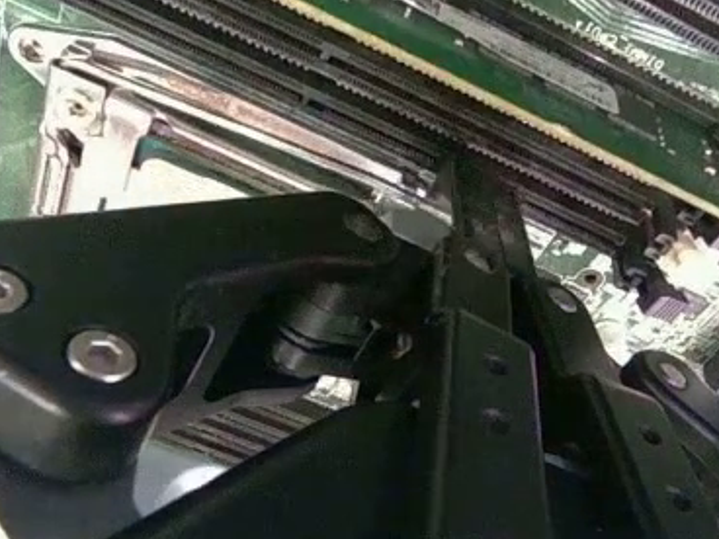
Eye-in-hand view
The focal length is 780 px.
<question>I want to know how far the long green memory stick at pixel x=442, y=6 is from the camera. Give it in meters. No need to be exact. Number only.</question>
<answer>0.12</answer>
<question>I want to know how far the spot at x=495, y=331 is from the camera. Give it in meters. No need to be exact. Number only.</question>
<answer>0.10</answer>
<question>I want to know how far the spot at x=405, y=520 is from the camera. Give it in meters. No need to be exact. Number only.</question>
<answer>0.07</answer>
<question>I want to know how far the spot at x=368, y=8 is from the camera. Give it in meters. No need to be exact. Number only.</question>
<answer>0.12</answer>
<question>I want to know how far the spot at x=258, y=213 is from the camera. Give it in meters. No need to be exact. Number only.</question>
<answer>0.11</answer>
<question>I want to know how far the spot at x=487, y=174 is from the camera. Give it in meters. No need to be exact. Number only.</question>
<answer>0.15</answer>
